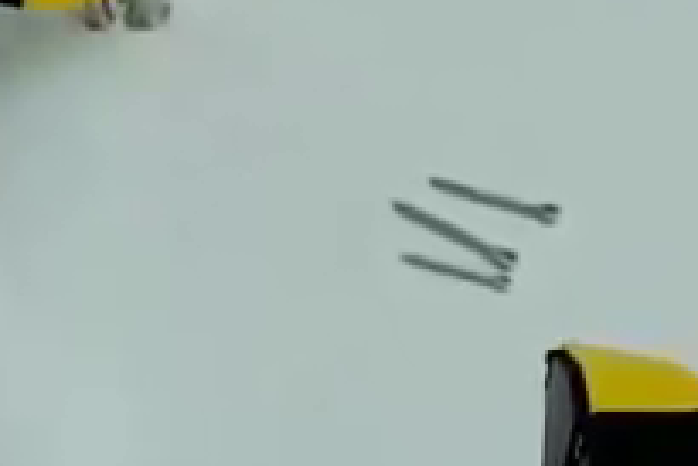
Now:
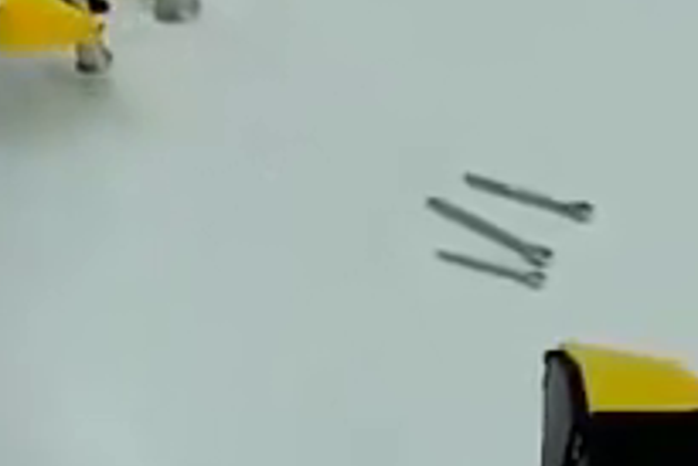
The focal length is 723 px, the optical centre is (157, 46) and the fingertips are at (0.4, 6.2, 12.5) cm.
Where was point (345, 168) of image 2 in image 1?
[315, 170]
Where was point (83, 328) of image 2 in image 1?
[61, 326]
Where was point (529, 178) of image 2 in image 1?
[495, 182]
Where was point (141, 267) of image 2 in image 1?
[117, 266]
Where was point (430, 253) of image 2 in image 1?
[396, 256]
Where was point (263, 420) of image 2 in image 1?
[233, 422]
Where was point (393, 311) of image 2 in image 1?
[367, 314]
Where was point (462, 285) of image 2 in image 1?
[428, 288]
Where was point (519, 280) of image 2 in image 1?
[483, 283]
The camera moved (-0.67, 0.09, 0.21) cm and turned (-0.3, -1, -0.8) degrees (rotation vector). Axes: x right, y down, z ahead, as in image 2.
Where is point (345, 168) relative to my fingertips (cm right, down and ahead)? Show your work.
In image 1: (315, 170)
Lens distortion: small
Corrected for the turn = (315, 170) rotated by (0.3, 1, 0.8) degrees = (326, 169)
Disparity in x = 326 - 345 = -19 px
Pixels from centre = 326 - 157 = 169 px
Depth = (focal length · move right - pixels from centre · move ahead) / disparity = (723 · (-0.67) - 169 · 0.21) / (-19) = (-484.41 - 35.49) / (-19) = -519.9 / (-19) = 27.4 cm
Right of the camera ≈ 7.4 cm
Down from the camera ≈ 4.8 cm
From the fingertips = (right, down, depth) - fingertips = (7.4, 4.8, 27.4) - (0.4, 6.2, 12.5) = (7.0, -1.4, 14.9) cm
Is that point where the fingertips would close? no
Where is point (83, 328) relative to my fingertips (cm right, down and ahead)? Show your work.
In image 1: (61, 326)
Lens distortion: too large to triangulate
Depth by eye ≈ 23.8 cm
Right of the camera ≈ -2.6 cm
Down from the camera ≈ 9.9 cm
From the fingertips = (right, down, depth) - fingertips = (-2.6, 9.9, 23.8) - (0.4, 6.2, 12.5) = (-3.0, 3.7, 11.3) cm
Is that point where the fingertips would close? no
